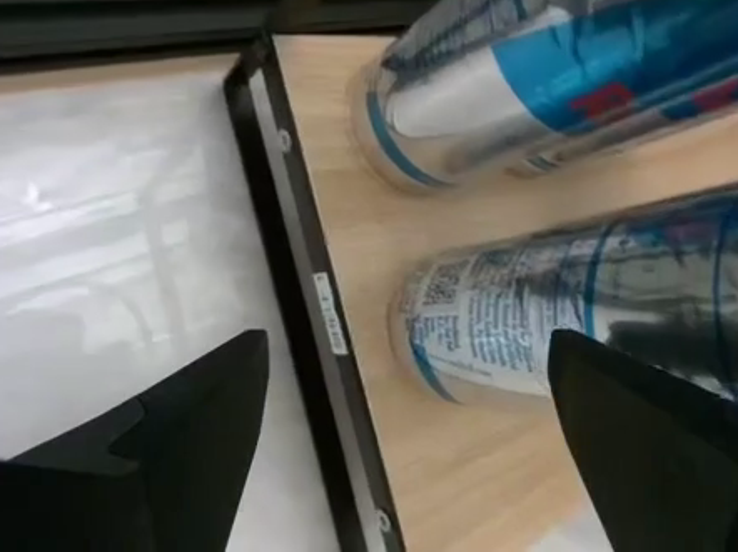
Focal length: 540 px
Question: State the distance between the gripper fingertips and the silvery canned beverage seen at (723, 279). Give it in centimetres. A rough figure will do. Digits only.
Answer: 6

